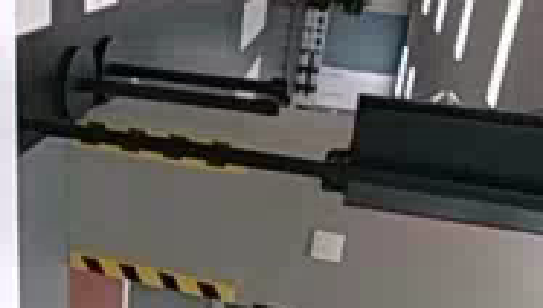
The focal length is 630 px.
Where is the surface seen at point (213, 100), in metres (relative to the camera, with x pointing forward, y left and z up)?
(2.526, 0.240, 0.217)

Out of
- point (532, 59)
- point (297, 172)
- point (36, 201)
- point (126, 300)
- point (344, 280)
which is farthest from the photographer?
point (532, 59)

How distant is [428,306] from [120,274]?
1.355 m

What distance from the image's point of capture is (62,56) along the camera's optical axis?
248.7cm

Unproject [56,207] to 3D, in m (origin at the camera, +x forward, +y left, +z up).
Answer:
(2.673, 0.948, -0.237)

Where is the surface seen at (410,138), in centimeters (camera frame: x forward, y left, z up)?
(180.5, -37.7, 4.5)

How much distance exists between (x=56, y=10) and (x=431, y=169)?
1.530m

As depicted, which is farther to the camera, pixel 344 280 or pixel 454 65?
pixel 454 65

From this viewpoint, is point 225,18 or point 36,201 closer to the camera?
point 36,201

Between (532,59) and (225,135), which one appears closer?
(225,135)

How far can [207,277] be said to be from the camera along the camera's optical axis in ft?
9.227

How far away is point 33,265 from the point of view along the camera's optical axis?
99.53 inches

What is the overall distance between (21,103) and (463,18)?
21.443 feet

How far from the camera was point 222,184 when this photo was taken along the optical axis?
2.667m

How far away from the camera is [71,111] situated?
8.488 feet

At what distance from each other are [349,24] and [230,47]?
4.704m

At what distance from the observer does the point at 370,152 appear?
1808 mm

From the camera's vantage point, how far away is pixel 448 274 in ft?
8.715

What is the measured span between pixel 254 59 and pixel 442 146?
6490mm

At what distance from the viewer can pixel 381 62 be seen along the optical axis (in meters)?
10.742

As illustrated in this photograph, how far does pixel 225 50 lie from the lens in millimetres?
6098

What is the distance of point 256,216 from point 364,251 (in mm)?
463

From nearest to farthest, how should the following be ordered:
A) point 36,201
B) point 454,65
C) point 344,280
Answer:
1. point 36,201
2. point 344,280
3. point 454,65
